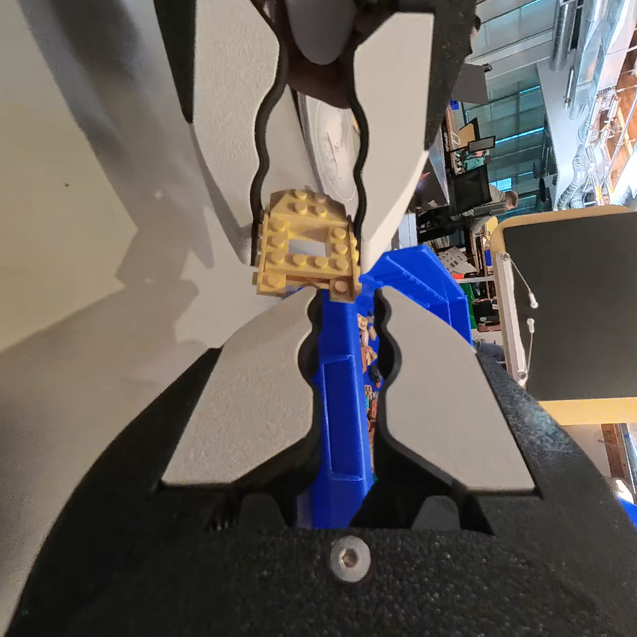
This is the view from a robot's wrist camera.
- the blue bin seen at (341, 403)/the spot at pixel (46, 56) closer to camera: The spot at pixel (46, 56).
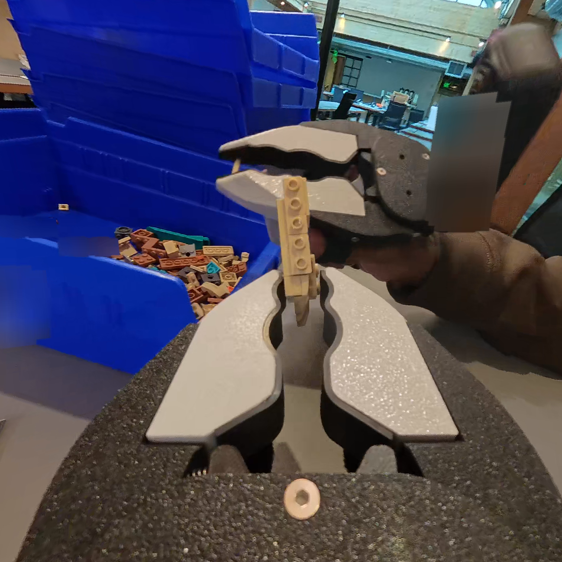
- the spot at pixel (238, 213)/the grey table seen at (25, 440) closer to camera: The grey table seen at (25, 440).
